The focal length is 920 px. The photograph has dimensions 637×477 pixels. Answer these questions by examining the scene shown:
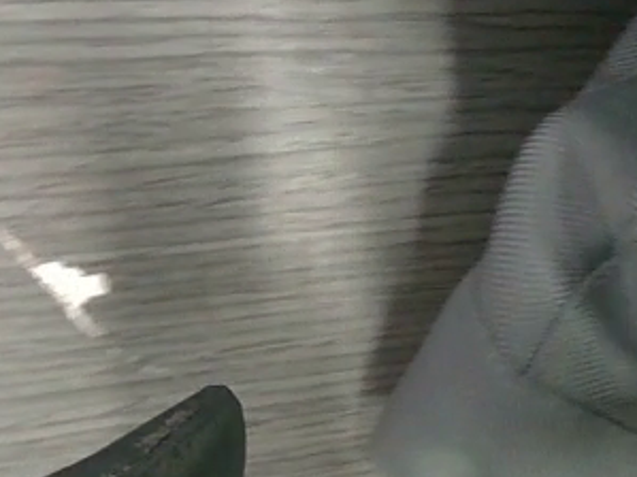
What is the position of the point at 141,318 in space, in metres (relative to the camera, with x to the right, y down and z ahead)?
(-0.030, 0.014, 0.168)

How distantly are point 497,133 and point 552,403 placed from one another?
60mm

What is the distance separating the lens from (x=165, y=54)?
166 mm

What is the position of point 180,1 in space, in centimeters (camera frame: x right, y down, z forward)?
(-2.2, -4.0, 16.6)

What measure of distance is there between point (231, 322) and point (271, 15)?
0.055 metres

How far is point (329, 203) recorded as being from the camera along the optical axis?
17.1cm

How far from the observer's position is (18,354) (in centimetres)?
16.5

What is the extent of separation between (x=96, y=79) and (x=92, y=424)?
59 millimetres

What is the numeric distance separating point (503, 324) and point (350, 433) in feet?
0.165

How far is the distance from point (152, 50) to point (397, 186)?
0.048 m

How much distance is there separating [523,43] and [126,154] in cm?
7.5

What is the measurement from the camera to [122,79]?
0.542 ft

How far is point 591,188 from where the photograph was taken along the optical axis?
0.133 meters

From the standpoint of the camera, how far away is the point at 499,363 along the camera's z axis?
137 millimetres

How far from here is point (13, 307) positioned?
0.165m

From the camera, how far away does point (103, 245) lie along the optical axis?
166 millimetres

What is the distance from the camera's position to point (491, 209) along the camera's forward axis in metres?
0.176

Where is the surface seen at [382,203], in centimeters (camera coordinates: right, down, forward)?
(1.2, -0.6, 17.3)
